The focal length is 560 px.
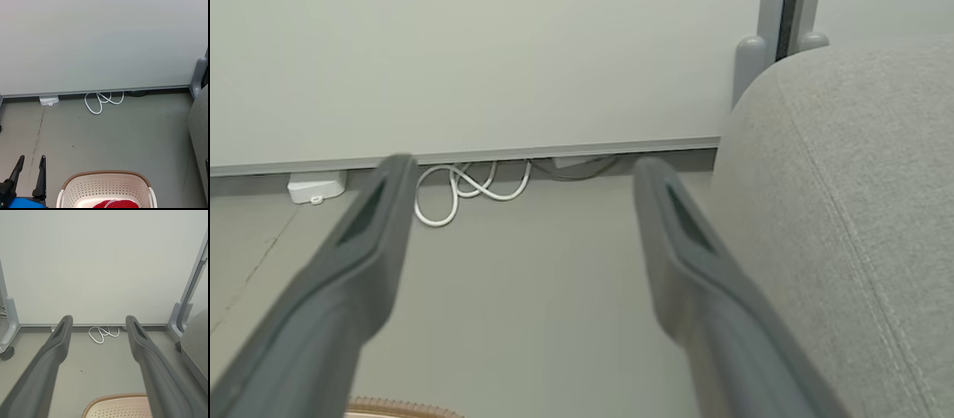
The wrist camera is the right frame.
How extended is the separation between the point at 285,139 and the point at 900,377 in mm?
887

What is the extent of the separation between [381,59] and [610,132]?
1.194ft

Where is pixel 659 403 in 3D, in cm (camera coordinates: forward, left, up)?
(62.6, -8.1, -20.8)

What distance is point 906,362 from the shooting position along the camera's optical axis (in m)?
0.267

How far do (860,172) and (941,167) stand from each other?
1.64 inches

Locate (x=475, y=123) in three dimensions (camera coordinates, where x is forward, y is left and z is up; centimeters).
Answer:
(84.6, 16.9, 13.5)

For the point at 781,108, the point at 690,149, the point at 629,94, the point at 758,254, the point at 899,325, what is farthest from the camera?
the point at 690,149

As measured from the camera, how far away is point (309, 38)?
2.442 ft

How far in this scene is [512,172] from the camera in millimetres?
961

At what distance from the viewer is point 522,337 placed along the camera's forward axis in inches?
27.56

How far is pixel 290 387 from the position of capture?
6.4 cm

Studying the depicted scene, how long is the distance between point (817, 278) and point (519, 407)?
15.85 inches

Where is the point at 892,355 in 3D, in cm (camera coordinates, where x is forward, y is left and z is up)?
(27.4, -14.3, -6.7)

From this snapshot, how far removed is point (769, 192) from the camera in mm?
411

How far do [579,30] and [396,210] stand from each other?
0.701 meters

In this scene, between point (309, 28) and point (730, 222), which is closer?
point (730, 222)

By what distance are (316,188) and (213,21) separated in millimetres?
317

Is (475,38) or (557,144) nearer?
(475,38)

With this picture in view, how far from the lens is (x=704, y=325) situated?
0.077 metres

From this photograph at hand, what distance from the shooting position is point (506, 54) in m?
0.768

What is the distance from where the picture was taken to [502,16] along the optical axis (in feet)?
2.396

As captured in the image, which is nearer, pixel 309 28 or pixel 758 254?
pixel 758 254

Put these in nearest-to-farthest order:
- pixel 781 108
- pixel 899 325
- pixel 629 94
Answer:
pixel 899 325, pixel 781 108, pixel 629 94
